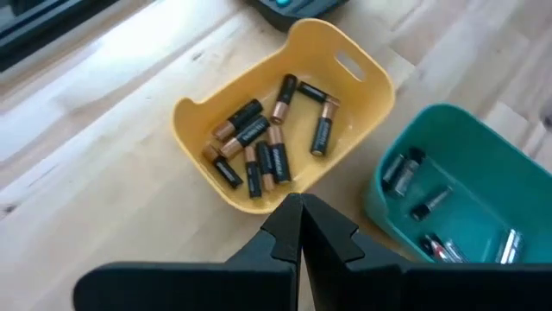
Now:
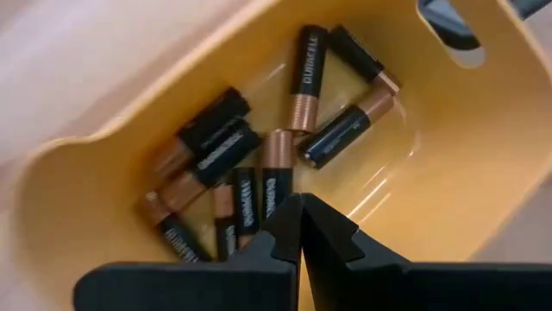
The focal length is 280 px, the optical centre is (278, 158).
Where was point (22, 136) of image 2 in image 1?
[105, 88]
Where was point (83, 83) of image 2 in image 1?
[135, 64]
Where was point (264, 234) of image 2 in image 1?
on the gripper
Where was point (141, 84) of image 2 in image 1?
[163, 63]
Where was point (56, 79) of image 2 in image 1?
[123, 63]
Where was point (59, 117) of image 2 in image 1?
[123, 79]
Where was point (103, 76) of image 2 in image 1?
[145, 61]
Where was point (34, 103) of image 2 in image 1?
[112, 74]
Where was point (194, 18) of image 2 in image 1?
[190, 35]
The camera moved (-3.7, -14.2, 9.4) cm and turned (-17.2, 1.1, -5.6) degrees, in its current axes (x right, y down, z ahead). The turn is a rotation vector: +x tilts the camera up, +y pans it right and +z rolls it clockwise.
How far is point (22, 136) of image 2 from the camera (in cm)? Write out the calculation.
In image 1: (105, 88)
Lens distortion: small
With the camera's turn undone = (105, 88) rotated by (17.2, -1.1, 5.6) degrees = (85, -34)
Shift in y = -34 - 136 = -170 px
Pixels from centre = -34 - 158 = -192 px
Depth = (focal length * move down - pixels from centre * move ahead) / shift = (280 * (-14.2) - (-192) * 9.4) / (-170) = (-3976 - (-1804.8)) / (-170) = -2171.2 / (-170) = 12.8 cm
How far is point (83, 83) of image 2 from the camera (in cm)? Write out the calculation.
In image 1: (135, 64)
Lens distortion: small
With the camera's turn undone = (135, 64) rotated by (17.2, -1.1, 5.6) degrees = (118, -63)
Shift in y = -63 - 83 = -146 px
Pixels from centre = -63 - 158 = -221 px
Depth = (focal length * move down - pixels from centre * move ahead) / shift = (280 * (-14.2) - (-221) * 9.4) / (-146) = (-3976 - (-2077.4)) / (-146) = -1898.6 / (-146) = 13.0 cm
